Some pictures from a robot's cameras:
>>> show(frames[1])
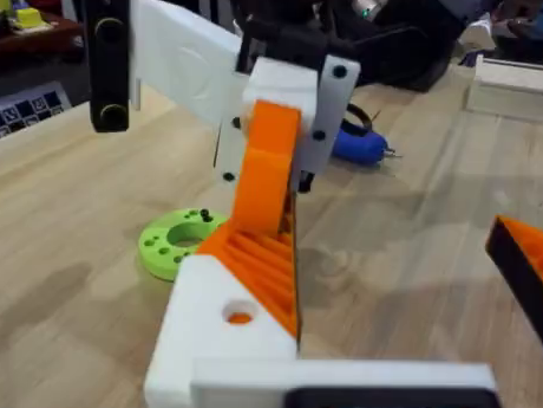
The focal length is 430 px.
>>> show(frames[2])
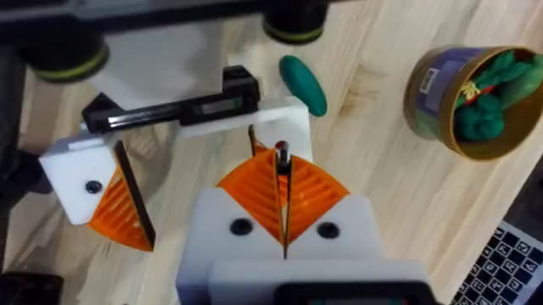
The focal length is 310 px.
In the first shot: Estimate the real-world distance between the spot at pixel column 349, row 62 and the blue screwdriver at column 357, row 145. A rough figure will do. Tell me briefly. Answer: It's about 31 centimetres.
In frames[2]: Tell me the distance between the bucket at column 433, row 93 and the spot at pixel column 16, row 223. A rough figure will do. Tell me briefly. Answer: About 53 centimetres apart.
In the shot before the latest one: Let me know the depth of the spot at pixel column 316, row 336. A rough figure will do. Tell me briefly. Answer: I'd say 34 centimetres.
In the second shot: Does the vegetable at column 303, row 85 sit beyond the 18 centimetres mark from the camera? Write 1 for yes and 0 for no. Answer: 1
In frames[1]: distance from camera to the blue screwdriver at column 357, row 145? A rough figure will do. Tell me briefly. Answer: About 53 centimetres from the camera.
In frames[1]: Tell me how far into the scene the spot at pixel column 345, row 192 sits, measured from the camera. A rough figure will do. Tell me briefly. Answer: Depth: 51 centimetres.
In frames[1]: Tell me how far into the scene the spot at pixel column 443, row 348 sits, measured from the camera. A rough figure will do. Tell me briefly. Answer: The depth is 33 centimetres.
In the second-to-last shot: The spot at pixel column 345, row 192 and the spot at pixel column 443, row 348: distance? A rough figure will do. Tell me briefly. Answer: ~22 centimetres
